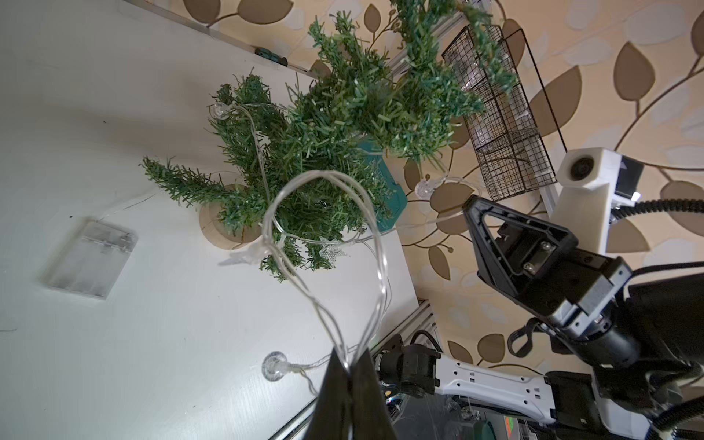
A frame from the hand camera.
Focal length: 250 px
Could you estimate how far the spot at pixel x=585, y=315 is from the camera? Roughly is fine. 17cm
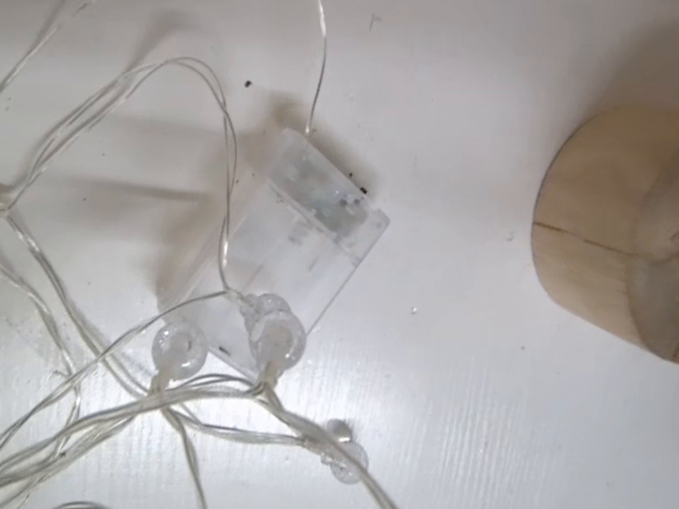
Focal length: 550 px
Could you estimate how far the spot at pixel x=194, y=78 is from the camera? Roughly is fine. 18cm
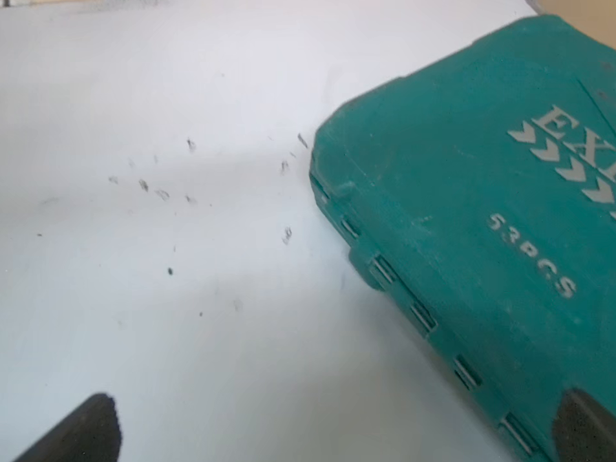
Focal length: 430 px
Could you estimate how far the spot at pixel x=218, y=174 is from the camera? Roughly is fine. 27cm
